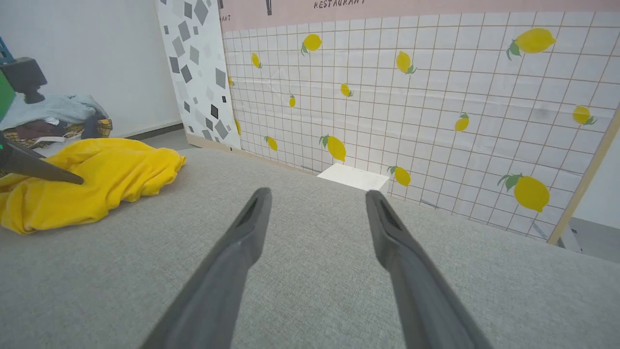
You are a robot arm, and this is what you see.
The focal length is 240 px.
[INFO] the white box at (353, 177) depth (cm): 80.9
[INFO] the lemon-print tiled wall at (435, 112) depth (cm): 65.0
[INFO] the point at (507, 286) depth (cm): 17.9
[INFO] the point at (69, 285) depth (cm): 18.7
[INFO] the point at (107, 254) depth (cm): 21.6
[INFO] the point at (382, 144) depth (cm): 77.7
